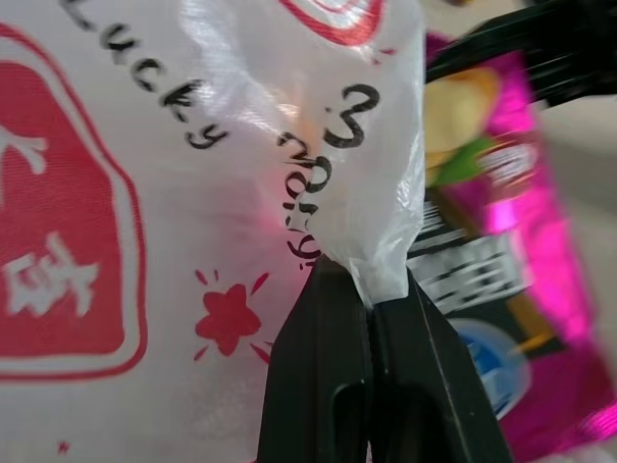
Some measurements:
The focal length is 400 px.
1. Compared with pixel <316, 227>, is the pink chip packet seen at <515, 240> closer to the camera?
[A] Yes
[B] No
B
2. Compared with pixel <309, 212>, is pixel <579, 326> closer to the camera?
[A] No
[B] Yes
A
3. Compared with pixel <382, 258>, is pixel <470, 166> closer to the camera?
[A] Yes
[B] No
B
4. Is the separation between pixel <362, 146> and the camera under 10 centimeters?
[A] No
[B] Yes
B
